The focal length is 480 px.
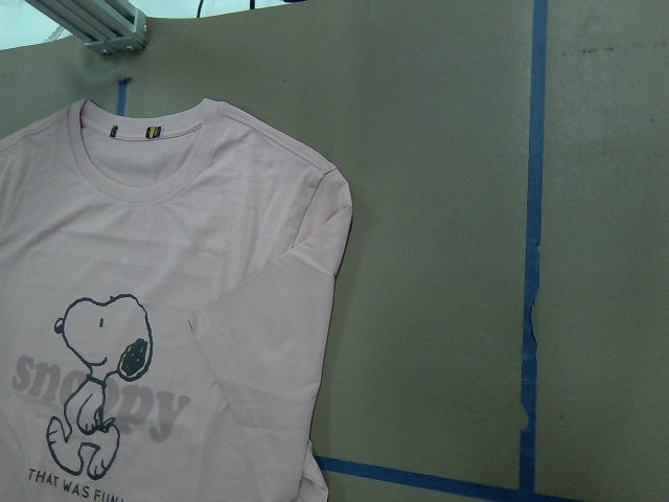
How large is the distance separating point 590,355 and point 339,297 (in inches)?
7.30

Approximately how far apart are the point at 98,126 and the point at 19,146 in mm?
114

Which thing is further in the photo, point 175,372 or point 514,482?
point 175,372

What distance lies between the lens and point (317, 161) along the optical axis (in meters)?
0.42

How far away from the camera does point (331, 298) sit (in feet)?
1.28

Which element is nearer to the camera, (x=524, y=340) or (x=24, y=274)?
(x=524, y=340)

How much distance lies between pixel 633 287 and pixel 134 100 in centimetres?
47.7

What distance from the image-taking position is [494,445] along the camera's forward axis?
1.114 ft

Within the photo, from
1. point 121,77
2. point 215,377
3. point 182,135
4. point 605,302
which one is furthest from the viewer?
point 121,77

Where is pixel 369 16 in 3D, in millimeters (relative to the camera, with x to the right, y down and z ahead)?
(30, -205, 424)

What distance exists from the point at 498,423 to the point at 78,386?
1.250 ft

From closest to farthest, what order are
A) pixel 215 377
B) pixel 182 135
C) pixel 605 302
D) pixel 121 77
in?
pixel 605 302 < pixel 215 377 < pixel 182 135 < pixel 121 77

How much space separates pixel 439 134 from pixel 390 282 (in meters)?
0.12

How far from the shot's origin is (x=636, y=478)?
1.016ft

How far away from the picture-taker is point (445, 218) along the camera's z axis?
37.6 cm

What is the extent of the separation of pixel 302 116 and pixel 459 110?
0.14 metres

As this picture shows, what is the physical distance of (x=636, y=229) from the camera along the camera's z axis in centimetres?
33.1

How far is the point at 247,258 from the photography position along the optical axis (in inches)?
16.77

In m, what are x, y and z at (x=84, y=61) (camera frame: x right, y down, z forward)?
(-0.275, -0.206, 0.527)

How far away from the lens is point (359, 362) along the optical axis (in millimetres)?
380

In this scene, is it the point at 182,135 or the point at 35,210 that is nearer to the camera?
the point at 182,135

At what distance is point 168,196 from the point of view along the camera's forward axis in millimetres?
463

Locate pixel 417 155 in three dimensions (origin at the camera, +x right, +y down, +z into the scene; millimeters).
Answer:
(66, -76, 390)
